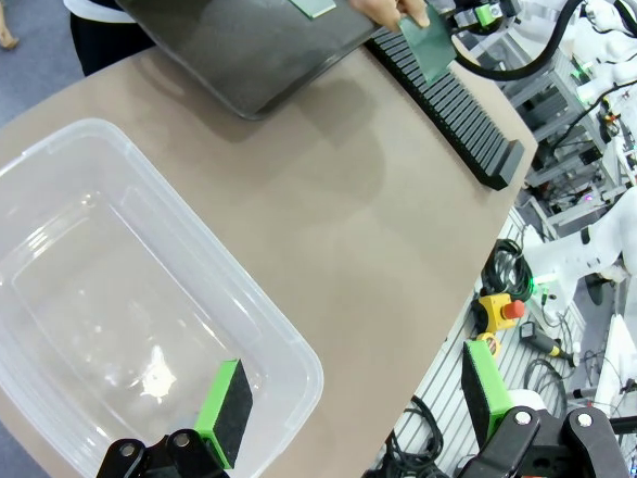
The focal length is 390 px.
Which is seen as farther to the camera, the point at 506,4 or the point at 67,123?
the point at 506,4

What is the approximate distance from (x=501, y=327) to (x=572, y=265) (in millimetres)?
269

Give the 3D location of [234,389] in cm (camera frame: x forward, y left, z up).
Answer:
(12.9, 2.9, -5.3)

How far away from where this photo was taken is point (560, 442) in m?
0.084

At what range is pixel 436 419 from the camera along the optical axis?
669 millimetres

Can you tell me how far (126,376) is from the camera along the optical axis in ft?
1.109

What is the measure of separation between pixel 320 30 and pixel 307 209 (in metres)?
0.296

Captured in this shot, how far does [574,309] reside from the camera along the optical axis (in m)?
1.056

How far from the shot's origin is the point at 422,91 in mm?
708

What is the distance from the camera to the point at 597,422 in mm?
81

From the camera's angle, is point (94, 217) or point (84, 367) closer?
point (84, 367)

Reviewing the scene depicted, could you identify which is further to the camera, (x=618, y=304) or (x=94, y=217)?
(x=618, y=304)

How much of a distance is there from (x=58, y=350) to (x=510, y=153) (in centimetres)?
87.1

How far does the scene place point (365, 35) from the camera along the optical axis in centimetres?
62.0

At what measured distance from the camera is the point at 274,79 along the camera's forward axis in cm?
49.3

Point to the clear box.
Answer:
(110, 298)

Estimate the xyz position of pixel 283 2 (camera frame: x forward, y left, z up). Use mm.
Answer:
(547, 54, 375)

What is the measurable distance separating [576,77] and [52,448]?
309.0cm
